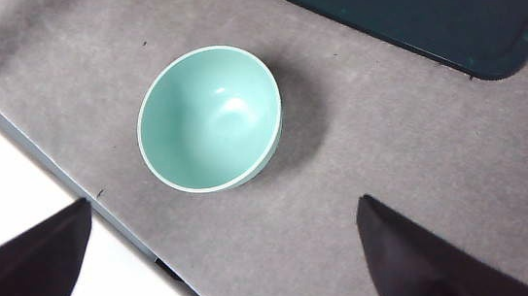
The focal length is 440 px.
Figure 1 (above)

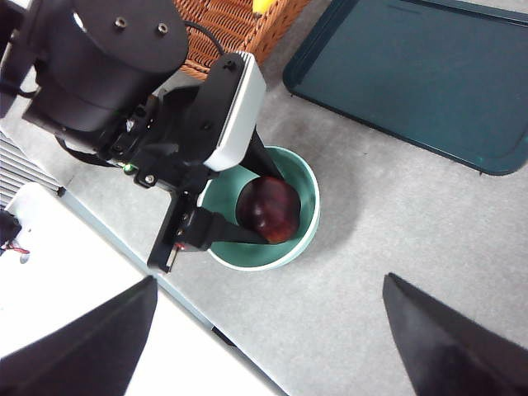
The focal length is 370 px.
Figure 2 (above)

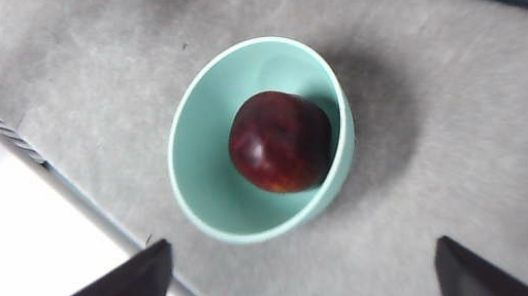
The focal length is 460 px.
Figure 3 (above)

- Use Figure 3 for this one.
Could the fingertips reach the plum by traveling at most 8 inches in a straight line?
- Yes.
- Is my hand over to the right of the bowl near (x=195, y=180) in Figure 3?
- Yes.
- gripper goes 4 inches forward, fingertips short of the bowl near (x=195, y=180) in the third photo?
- Yes.
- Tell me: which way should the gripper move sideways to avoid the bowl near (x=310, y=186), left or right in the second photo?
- Left.
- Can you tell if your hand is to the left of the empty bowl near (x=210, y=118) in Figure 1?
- No.
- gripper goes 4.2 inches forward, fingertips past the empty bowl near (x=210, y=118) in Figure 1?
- No.
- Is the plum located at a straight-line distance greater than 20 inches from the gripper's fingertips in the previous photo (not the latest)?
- No.
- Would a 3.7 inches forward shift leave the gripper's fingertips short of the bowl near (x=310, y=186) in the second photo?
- Yes.
